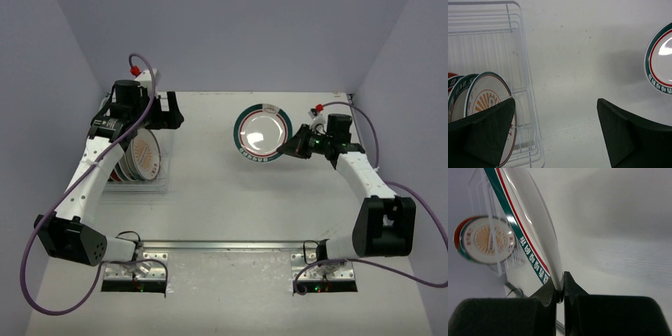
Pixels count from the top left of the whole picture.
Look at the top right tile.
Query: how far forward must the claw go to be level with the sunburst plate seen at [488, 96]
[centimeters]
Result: 8.8 cm.
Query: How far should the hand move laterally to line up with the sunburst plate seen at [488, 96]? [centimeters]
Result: 15.2 cm to the left.
